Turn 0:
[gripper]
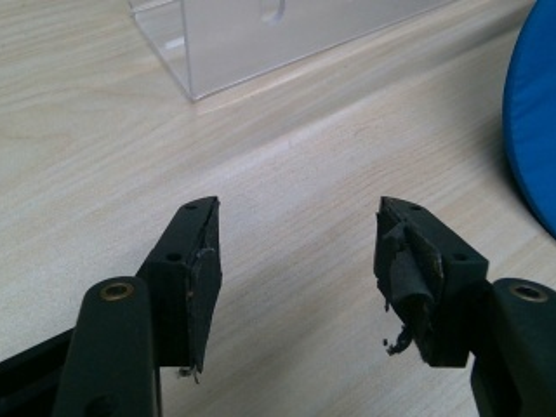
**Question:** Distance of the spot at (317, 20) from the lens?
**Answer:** approx. 0.161 m

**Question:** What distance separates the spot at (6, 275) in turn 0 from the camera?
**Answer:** approx. 0.119 m

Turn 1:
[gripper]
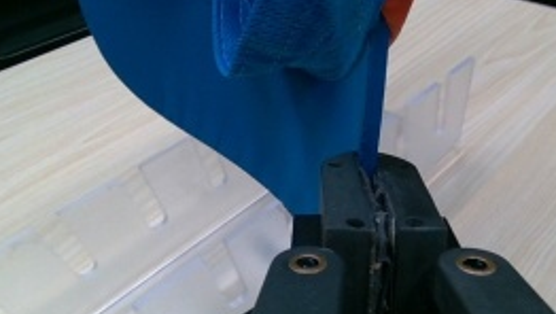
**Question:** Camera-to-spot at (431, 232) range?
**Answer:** approx. 0.077 m

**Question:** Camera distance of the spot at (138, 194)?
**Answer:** approx. 0.225 m

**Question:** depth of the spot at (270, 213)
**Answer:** approx. 0.192 m

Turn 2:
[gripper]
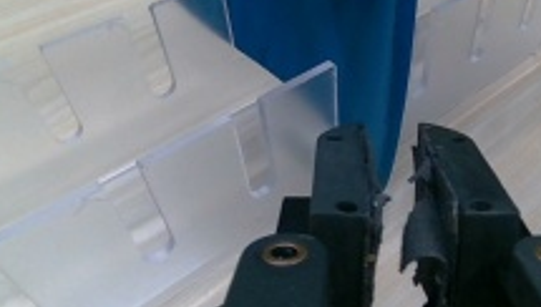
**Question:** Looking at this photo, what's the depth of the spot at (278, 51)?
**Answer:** approx. 0.220 m

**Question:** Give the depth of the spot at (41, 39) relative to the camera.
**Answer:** approx. 0.309 m

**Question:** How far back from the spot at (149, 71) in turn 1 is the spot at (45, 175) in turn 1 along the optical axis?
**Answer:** approx. 0.138 m

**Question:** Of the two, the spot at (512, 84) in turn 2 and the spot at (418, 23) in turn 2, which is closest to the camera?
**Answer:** the spot at (418, 23) in turn 2

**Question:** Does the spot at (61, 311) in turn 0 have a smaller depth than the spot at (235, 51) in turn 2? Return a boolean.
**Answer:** true

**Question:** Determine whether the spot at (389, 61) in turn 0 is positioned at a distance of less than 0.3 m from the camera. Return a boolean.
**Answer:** true

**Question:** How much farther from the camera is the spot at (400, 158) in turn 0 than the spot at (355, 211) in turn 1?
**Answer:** 0.074 m

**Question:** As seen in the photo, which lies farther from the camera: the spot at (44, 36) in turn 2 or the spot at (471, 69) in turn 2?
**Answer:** the spot at (44, 36) in turn 2

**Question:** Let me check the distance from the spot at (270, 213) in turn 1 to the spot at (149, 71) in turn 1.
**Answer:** approx. 0.076 m

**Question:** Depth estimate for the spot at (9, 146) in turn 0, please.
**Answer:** approx. 0.141 m

